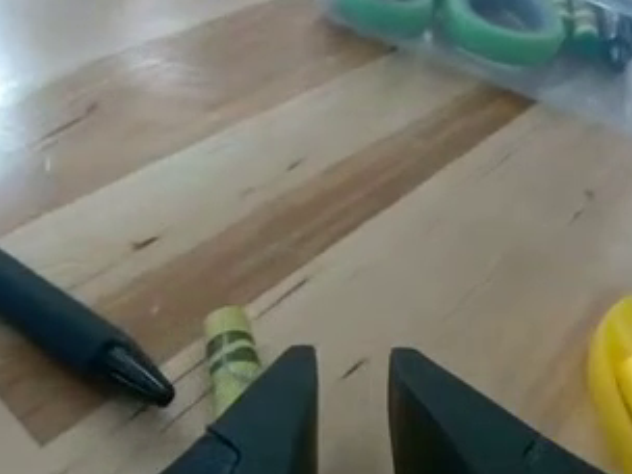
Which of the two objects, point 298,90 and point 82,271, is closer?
point 82,271

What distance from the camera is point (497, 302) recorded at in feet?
0.431

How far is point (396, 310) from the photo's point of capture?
0.418ft

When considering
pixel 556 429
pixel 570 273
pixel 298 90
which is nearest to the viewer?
pixel 556 429

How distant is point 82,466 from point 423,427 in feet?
0.172

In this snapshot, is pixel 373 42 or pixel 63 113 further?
pixel 373 42

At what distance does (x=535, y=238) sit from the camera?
0.143 metres

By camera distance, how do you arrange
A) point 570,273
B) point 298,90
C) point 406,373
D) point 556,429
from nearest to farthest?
point 406,373
point 556,429
point 570,273
point 298,90

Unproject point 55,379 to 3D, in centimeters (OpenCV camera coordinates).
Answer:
(-4.3, 2.3, 10.7)

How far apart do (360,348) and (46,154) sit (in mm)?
77

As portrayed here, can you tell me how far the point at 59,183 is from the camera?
0.446 feet

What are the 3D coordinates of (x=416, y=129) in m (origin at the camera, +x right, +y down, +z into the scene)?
(0.024, -0.025, 0.160)

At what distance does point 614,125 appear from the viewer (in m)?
0.175

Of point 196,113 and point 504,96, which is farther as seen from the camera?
point 504,96

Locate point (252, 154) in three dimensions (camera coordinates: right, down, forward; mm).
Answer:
(-14, -18, 147)

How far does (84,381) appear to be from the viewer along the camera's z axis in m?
0.108

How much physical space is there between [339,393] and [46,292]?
5.3 centimetres

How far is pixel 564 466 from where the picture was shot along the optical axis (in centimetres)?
6.7

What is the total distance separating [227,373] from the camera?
112 millimetres

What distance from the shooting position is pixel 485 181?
15.2 cm

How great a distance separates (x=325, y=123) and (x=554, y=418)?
8.0 centimetres

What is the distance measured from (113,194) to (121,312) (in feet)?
0.097

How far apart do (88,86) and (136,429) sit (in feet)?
0.292
